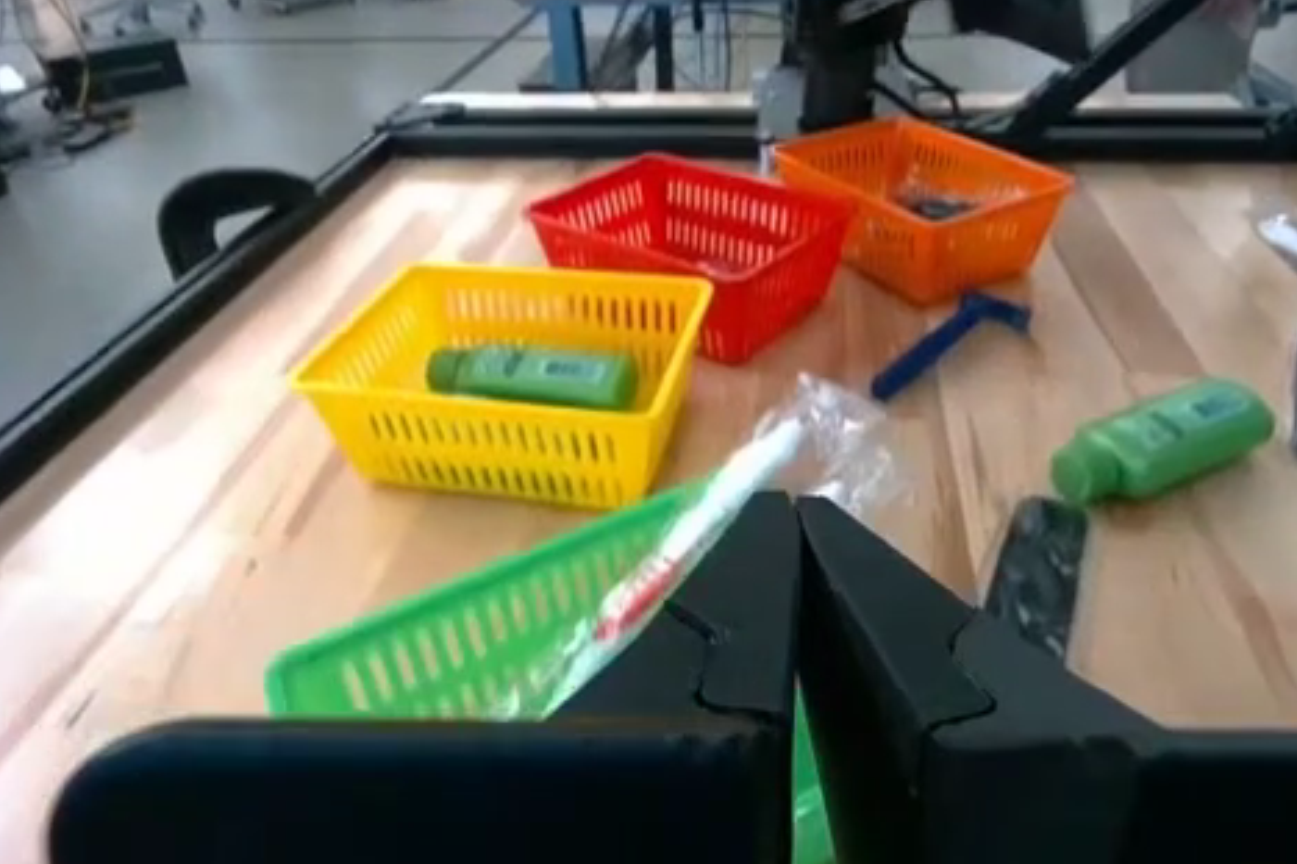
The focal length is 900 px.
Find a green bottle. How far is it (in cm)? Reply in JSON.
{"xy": [1137, 454], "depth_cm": 35.6}
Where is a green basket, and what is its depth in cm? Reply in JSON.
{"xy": [434, 657], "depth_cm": 26.4}
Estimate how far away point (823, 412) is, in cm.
28.7
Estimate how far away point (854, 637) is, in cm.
7.5
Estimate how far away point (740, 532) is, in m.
0.092
